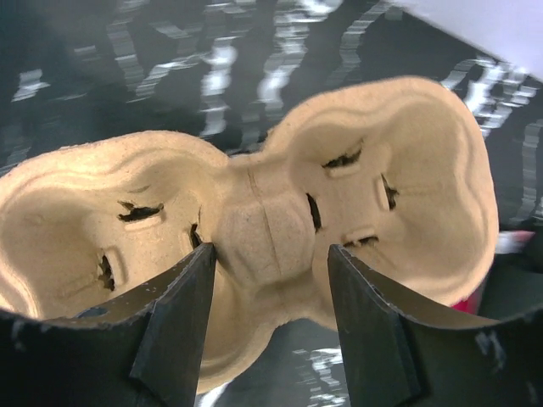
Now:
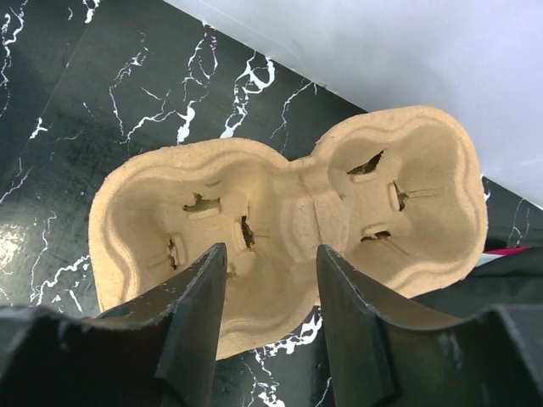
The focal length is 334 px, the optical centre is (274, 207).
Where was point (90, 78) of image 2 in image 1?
[82, 13]
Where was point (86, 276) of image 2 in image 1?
hidden
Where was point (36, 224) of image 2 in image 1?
hidden
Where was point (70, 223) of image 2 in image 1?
hidden
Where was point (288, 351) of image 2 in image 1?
hidden
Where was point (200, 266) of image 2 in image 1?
on the gripper
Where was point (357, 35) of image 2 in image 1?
out of view
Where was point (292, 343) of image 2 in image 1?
hidden
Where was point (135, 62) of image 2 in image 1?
out of view
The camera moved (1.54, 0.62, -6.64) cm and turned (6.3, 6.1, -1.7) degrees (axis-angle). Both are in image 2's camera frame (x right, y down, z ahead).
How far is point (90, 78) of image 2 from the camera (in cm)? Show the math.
Match in image 1: (82, 13)
Lens distortion: small
Corrected for the turn = (82, 13) rotated by (-6.3, -6.1, 1.7) degrees = (50, 42)
Disparity in x = 50 - 90 = -40 px
Pixels from centre = 50 - 274 = -224 px
Depth = (focal length * move right - pixels from centre * move ahead) / disparity = (334 * 1.54 - (-224) * (-6.64)) / (-40) = (514.36 - 1487.36) / (-40) = -973 / (-40) = 24.3 cm
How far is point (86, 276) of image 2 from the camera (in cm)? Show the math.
Match in image 1: hidden, so can't triangulate
Estimated depth ~ 24.5 cm
